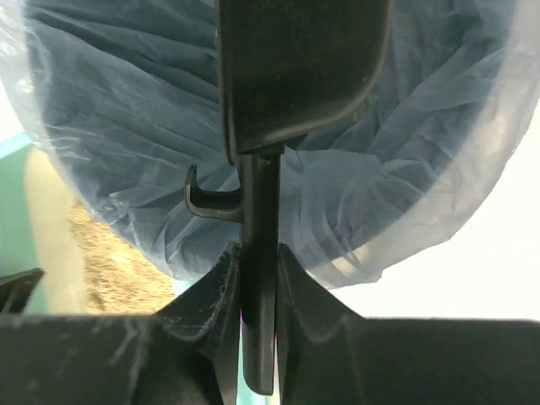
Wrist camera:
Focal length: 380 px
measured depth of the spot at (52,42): 204 millimetres
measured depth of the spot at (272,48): 83 millimetres
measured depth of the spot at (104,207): 206 millimetres
